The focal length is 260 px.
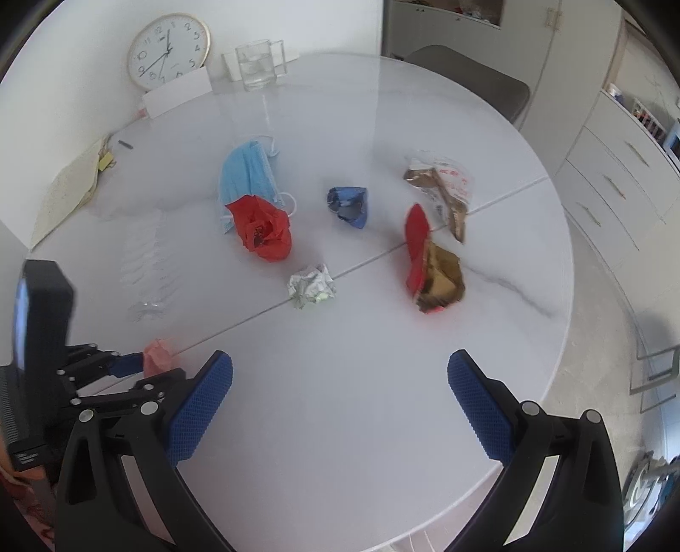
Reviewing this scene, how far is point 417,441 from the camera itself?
0.179m

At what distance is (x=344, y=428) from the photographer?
18.7cm

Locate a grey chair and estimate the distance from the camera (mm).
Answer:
(468, 81), 503 mm

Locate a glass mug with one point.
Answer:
(257, 64)

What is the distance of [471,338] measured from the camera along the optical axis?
8.58 inches

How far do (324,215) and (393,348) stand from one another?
0.524ft

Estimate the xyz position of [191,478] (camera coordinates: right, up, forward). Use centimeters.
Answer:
(-13.5, -18.2, 15.8)

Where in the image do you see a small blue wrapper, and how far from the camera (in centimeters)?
(349,206), 26.3 centimeters

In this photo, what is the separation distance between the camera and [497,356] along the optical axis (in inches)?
8.21

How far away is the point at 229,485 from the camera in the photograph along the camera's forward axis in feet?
0.522

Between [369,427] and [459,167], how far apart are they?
0.953ft

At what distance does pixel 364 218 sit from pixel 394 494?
0.865ft

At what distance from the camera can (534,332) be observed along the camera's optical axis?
216 millimetres

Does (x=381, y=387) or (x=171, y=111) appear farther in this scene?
(x=171, y=111)

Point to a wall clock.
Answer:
(168,51)

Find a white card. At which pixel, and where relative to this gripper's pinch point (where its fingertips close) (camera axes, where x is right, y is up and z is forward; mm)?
(177, 96), offset (-441, 534, 345)

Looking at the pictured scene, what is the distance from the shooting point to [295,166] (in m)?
0.327

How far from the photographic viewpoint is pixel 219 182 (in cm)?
32.0

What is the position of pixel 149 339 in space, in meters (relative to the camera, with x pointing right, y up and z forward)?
(-0.201, -0.063, 0.219)

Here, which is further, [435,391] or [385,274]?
[385,274]

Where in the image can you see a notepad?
(64,191)

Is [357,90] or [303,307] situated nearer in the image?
[303,307]

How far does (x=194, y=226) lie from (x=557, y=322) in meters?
0.447
